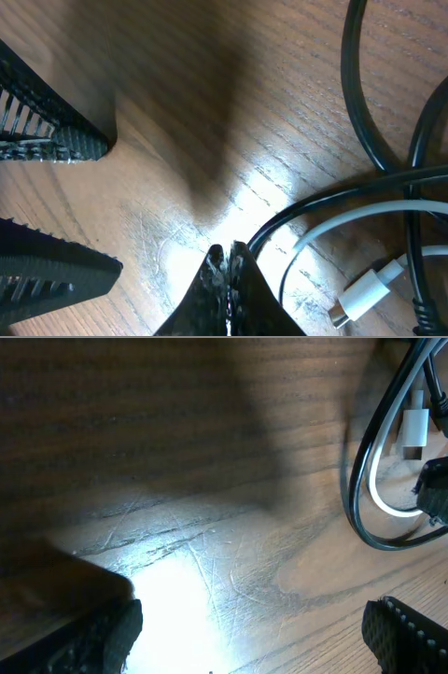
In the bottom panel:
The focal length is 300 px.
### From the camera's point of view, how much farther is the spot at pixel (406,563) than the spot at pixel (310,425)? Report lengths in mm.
~69 mm

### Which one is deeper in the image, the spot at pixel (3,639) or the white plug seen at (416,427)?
The white plug seen at (416,427)

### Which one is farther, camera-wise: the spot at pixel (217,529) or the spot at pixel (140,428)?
The spot at pixel (217,529)

